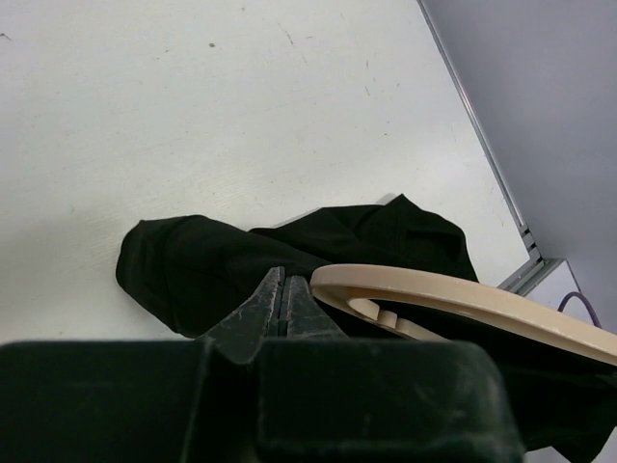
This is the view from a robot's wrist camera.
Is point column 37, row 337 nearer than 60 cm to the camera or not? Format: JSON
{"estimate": true}
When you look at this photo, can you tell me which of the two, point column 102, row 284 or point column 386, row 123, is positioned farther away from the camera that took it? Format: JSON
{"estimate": "point column 386, row 123"}
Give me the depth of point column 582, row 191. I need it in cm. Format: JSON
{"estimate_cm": 62.3}
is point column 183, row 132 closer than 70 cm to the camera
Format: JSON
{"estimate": true}
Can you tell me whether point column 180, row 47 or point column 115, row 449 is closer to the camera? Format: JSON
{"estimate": "point column 115, row 449"}
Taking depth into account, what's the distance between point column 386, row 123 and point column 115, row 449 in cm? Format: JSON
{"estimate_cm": 58.2}
